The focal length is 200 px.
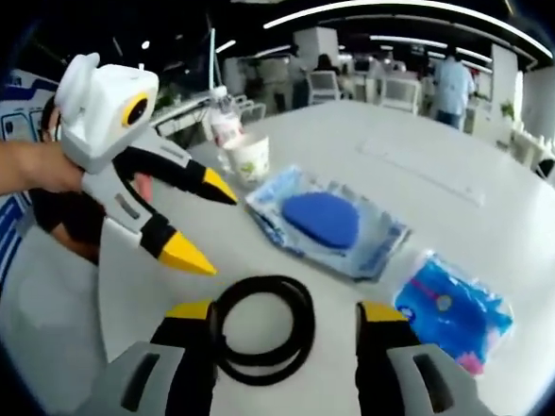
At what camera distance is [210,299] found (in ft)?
0.62

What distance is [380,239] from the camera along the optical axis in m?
0.20

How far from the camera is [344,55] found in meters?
2.69

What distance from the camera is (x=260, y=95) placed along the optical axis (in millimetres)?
3997

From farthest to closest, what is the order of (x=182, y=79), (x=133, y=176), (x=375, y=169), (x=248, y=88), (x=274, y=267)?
(x=248, y=88)
(x=182, y=79)
(x=375, y=169)
(x=274, y=267)
(x=133, y=176)

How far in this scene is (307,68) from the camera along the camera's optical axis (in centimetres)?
279.4

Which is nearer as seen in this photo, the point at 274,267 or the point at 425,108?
the point at 274,267

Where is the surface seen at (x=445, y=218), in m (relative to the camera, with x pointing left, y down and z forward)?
(-0.248, 0.013, 0.218)

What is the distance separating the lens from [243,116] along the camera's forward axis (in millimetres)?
2133

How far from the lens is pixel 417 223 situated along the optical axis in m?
0.22

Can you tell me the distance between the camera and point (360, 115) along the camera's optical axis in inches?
25.73

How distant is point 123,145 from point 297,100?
3747 mm

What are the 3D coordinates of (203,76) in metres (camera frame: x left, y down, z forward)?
(0.252, -0.445, 0.537)

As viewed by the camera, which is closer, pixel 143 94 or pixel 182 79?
pixel 143 94

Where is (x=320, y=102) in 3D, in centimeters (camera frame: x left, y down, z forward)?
(-57.9, -146.1, 244.0)

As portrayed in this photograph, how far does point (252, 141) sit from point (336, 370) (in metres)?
0.34

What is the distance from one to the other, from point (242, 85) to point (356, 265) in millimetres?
4651

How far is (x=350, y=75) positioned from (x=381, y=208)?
11.790 ft

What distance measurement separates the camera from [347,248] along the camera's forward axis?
208 millimetres

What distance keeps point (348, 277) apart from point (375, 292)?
0.03 meters

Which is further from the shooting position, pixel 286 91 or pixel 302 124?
pixel 286 91

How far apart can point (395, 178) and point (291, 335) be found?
30.4 cm

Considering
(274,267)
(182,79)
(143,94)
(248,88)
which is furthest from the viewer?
(248,88)
